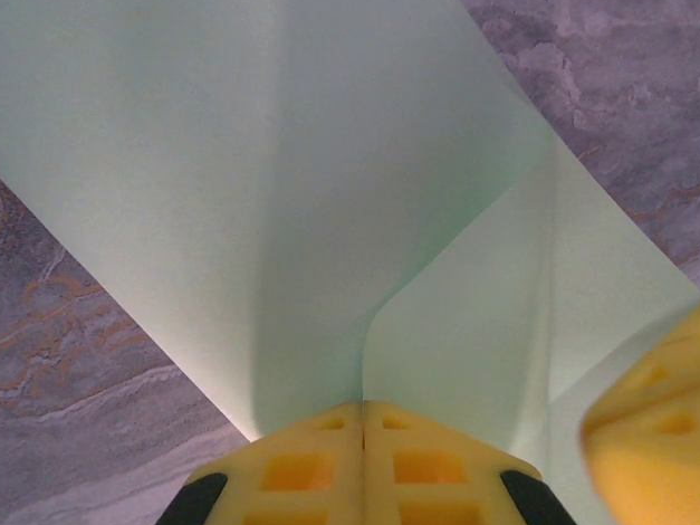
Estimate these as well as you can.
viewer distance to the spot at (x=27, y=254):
3.2 inches
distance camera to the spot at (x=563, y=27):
4.2 inches
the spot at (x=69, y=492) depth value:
3.3 inches
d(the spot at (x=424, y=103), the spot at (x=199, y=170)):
2.0 inches
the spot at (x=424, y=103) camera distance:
3.9 inches
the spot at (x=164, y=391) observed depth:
3.4 inches
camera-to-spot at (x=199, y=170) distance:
3.5 inches
